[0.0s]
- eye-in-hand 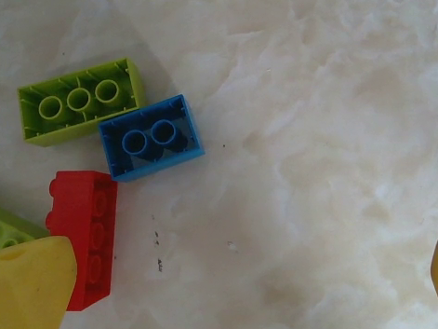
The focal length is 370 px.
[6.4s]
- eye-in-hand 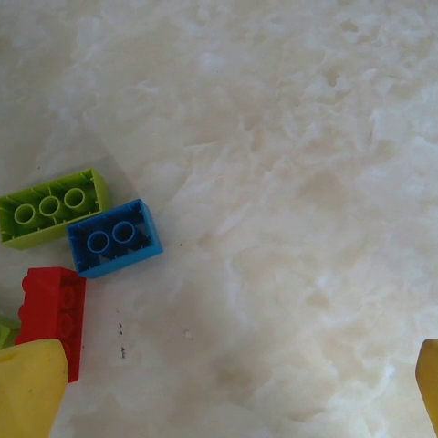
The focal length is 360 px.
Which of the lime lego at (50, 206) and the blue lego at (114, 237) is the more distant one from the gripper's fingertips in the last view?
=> The lime lego.
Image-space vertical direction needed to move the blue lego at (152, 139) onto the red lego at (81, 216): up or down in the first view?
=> Down.
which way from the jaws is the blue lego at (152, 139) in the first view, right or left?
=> Left.
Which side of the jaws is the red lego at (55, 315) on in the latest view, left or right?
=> Left.
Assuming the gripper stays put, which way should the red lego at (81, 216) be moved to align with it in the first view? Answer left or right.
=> Right.
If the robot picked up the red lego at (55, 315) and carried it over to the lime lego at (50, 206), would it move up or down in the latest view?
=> Up.
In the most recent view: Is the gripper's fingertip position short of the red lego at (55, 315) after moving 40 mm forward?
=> Yes.
